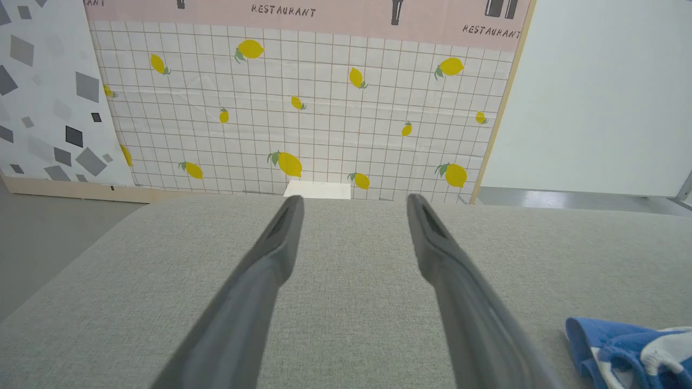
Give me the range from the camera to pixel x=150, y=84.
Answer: 31.2 inches
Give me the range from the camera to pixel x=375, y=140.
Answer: 34.6 inches
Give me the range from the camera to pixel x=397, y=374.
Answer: 7.5 inches
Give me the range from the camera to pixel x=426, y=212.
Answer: 4.1 inches
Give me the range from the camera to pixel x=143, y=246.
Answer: 12.5 inches
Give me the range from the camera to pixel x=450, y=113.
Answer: 33.0 inches
